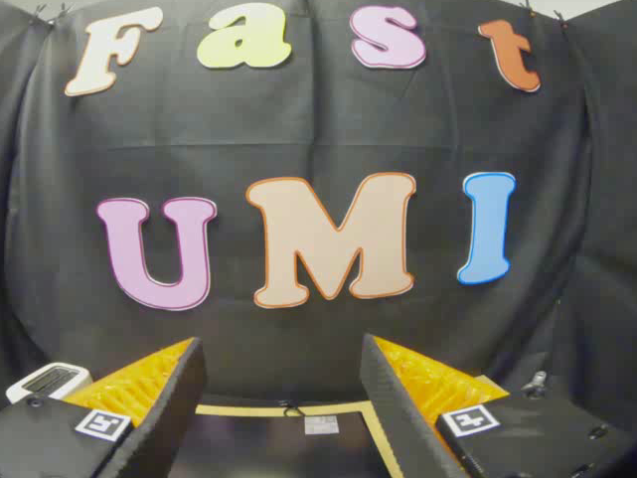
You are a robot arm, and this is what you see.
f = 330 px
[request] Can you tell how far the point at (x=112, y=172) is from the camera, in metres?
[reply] 0.615 m
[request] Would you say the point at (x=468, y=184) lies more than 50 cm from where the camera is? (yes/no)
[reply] Yes
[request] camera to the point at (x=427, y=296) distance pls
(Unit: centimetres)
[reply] 72.6 cm
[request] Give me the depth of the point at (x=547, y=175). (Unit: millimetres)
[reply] 732 mm
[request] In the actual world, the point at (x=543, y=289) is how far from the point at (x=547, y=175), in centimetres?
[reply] 37.3 cm
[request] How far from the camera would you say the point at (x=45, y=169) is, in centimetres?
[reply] 58.9 cm
